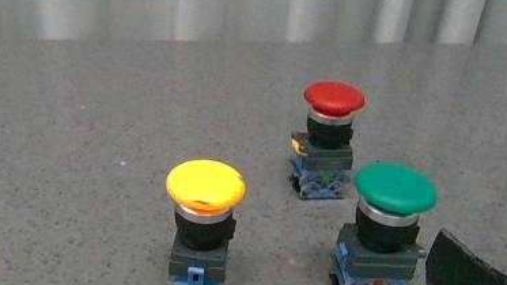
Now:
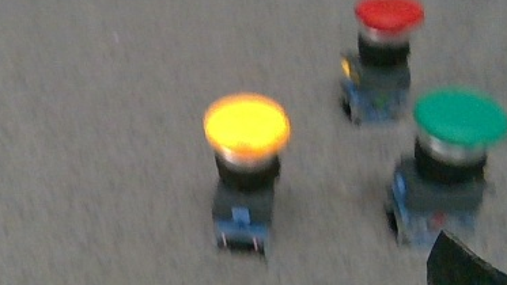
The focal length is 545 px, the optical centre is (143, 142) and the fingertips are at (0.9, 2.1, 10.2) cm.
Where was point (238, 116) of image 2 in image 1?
[198, 175]
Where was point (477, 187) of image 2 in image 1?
[411, 257]
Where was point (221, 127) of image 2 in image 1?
[182, 184]
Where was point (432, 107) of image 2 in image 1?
[372, 177]
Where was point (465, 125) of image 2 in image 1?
[400, 194]
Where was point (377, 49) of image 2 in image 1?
[324, 128]
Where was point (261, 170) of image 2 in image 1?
[218, 223]
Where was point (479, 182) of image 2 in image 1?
[412, 252]
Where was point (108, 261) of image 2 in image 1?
out of view
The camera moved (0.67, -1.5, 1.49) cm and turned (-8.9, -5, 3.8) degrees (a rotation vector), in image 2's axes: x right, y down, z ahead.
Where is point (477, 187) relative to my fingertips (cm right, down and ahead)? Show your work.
Match in image 1: (411, 257)
Lens distortion: small
Without the rotation = (411, 257) rotated by (8.9, 5, -3.8) degrees = (472, 154)
Disparity in y = 154 - 187 = -33 px
Pixels from centre = 154 - 142 = 12 px
Depth = (focal length · move down - pixels from centre · move ahead) / disparity = (545 · (-1.5) - 12 · 1.49) / (-33) = (-817.5 - 17.88) / (-33) = -835.38 / (-33) = 25.3 cm
Right of the camera ≈ 15.7 cm
Down from the camera ≈ 2.1 cm
Offset = (right, down, depth) - fingertips = (15.7, 2.1, 25.3) - (0.9, 2.1, 10.2) = (14.8, 0.0, 15.1) cm
Between the fingers? no
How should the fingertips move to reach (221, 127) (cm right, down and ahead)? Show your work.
Match in image 1: (182, 184)
Lens distortion: small
Without the rotation = (182, 184) rotated by (8.9, 5, -3.8) degrees = (230, 95)
Disparity in y = 95 - 127 = -32 px
Pixels from centre = 95 - 142 = -47 px
Depth = (focal length · move down - pixels from centre · move ahead) / disparity = (545 · (-1.5) - (-47) · 1.49) / (-32) = (-817.5 - (-70.03)) / (-32) = -747.47 / (-32) = 23.4 cm
Right of the camera = (x - centre x) · depth / focal length = (221 - 143) · 23.4 / 545 = 3.3 cm
Down from the camera = (y - centre y) · depth / focal length = (127 - 142) · 23.4 / 545 = -0.6 cm
Offset = (right, down, depth) - fingertips = (3.3, -0.6, 23.4) - (0.9, 2.1, 10.2) = (2.4, -2.7, 13.2) cm
Between the fingers? no
